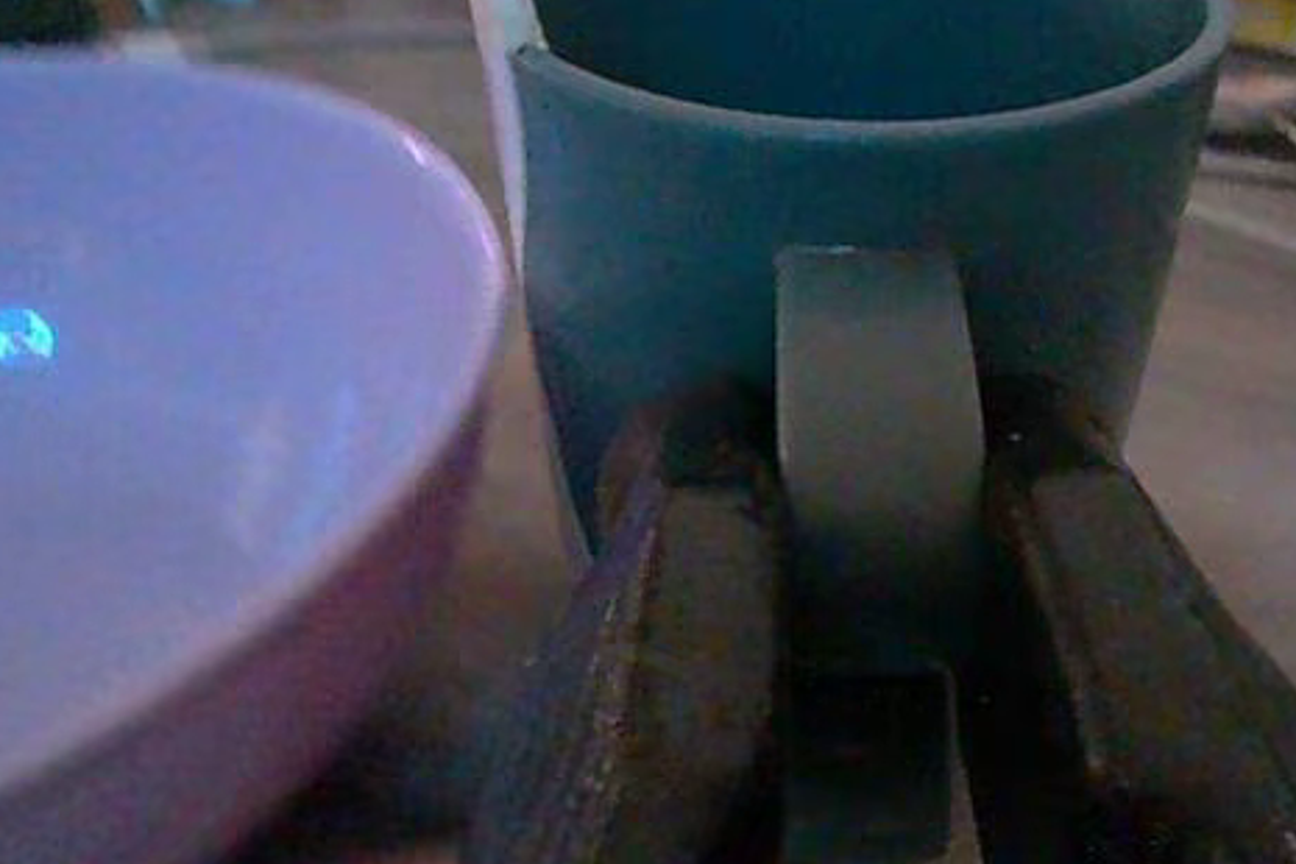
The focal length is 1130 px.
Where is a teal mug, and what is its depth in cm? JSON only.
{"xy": [781, 132], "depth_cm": 8.5}
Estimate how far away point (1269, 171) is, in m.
0.312
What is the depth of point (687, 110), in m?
0.088
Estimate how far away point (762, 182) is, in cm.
8.7
